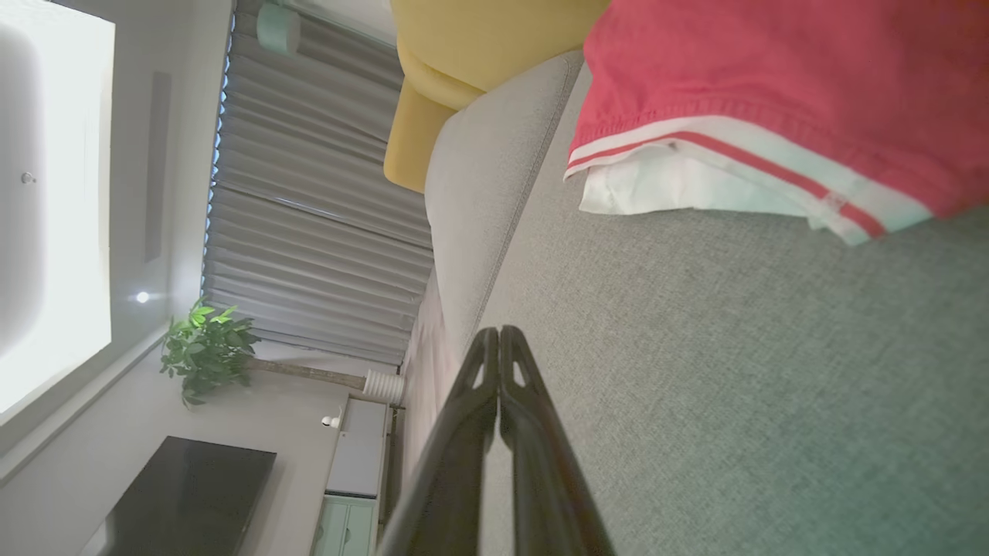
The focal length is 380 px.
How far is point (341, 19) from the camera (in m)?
2.69
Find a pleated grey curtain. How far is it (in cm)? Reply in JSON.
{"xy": [309, 201], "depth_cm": 341.2}
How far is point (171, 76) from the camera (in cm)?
272.7
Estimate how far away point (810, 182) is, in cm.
10.5
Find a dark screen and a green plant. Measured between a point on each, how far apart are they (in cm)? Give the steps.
Dark screen: at (185, 493), depth ≈ 223.0 cm
Green plant: at (204, 347), depth ≈ 292.6 cm
Gap across the image ≈ 90.5 cm
Depth gap = 292.6 - 223.0 = 69.6 cm
Straight-line distance = √(gap across the image² + depth gap²) = √(90.5² + 69.6²) = 114.2 cm
